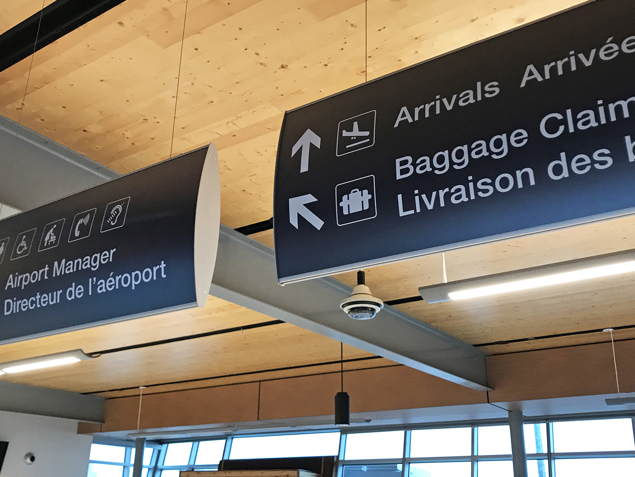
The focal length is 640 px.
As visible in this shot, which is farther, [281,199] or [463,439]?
[463,439]

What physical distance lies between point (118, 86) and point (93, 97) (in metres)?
0.17

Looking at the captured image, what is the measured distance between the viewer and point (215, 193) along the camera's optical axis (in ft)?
7.39

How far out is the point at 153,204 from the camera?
226 centimetres

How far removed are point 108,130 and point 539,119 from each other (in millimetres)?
2473

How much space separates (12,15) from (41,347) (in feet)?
19.2

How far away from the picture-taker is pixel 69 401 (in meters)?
10.5

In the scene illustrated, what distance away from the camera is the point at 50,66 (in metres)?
2.96

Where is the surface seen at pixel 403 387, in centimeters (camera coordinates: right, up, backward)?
(109, -189, -806)

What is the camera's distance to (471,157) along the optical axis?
166 cm

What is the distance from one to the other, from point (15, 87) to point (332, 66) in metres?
1.50

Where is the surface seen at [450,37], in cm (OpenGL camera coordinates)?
(58, 87, -279)

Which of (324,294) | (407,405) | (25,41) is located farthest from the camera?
(407,405)

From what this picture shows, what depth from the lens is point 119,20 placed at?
8.91 feet

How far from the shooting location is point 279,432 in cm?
1158

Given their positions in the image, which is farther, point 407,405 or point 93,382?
point 93,382

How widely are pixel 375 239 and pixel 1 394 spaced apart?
9576 mm

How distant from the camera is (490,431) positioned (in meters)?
9.86

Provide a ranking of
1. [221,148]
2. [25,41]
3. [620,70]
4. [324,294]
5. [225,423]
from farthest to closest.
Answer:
[225,423]
[324,294]
[221,148]
[25,41]
[620,70]

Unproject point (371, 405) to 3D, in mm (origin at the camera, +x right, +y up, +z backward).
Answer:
(698, -2153, -8233)

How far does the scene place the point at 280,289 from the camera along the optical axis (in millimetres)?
4763

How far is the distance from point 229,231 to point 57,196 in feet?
4.36

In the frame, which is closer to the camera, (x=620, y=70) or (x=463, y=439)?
(x=620, y=70)
